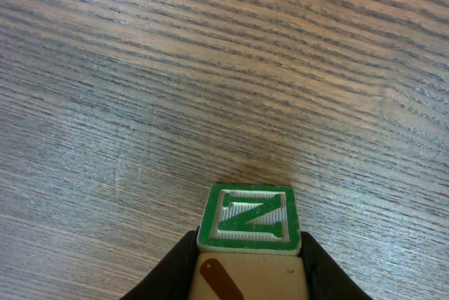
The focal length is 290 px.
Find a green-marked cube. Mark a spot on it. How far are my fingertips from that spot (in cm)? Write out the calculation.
Where the fingertips would meet: pixel (248, 245), depth ≈ 9.5 cm
Green-marked cube: pixel (250, 219), depth ≈ 8.7 cm
Forward = object depth - fingertip depth = 8.7 - 9.5 = -0.8 cm
Right of the fingertips ≈ 0.1 cm
Down from the fingertips ≈ -1.1 cm
Straight-line distance = √(forward² + right² + down²) = √((-0.8)² + 0.1² + (-1.1)²) = 1.4 cm
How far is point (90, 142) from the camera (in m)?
0.103
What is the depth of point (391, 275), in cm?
12.0
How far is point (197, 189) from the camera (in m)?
0.108
